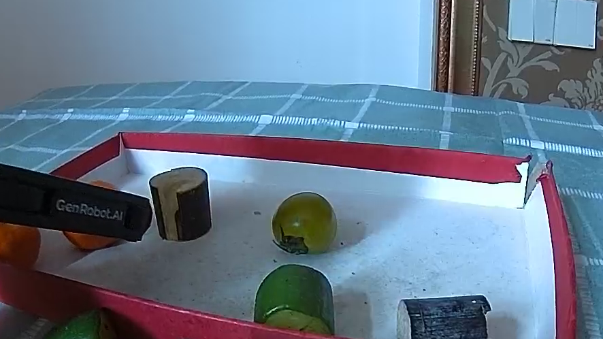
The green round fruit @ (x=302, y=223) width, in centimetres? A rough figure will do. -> 3 centimetres
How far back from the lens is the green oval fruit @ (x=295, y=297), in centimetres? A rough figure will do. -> 20 centimetres
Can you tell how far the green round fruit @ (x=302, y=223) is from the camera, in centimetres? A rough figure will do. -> 26 centimetres
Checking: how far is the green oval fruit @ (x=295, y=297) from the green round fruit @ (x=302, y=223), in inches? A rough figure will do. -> 3 inches
